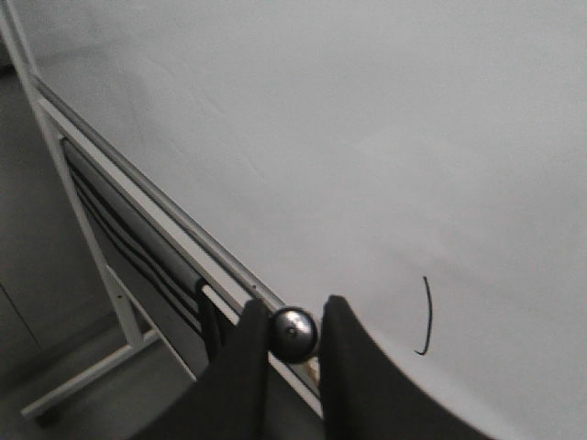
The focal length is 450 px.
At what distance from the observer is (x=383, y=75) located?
187 mm

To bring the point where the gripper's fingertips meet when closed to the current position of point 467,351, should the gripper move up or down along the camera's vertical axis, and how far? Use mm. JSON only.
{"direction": "down", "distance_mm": 37}

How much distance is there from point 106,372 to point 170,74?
116.0 centimetres

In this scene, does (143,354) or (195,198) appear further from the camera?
(143,354)

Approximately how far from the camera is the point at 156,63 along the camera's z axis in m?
0.341

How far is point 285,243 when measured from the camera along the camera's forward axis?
311 mm

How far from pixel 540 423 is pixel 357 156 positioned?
0.490 ft

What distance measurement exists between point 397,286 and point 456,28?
133mm

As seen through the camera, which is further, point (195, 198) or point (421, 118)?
point (195, 198)

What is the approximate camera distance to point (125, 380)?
124.3 cm

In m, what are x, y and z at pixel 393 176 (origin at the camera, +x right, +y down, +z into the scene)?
(0.044, -0.016, 0.207)

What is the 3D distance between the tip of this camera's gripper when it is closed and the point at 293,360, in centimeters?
0.9

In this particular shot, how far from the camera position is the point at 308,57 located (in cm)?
21.5

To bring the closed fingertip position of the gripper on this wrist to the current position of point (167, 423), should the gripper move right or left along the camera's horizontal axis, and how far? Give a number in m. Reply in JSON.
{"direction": "left", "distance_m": 0.019}

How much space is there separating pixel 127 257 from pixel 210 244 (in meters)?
0.337

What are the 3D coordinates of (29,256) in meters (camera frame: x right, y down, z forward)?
(-0.578, 0.099, 0.979)

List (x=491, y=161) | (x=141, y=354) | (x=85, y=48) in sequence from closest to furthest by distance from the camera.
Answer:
(x=491, y=161), (x=85, y=48), (x=141, y=354)

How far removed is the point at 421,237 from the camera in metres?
0.211

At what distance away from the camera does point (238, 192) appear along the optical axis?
0.331m

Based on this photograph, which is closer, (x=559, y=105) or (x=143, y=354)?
(x=559, y=105)

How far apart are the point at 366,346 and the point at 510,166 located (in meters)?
0.108

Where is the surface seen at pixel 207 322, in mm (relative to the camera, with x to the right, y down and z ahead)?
(-111, 138, 556)

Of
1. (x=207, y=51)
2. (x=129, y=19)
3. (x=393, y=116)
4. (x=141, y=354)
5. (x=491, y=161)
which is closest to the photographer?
(x=491, y=161)

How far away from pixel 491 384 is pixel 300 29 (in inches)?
7.61

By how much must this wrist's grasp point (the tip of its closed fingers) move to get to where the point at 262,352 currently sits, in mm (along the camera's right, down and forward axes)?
(-7, -4, -30)

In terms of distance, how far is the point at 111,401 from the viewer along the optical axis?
47.27 inches

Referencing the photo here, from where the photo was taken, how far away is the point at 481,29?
15.1 cm
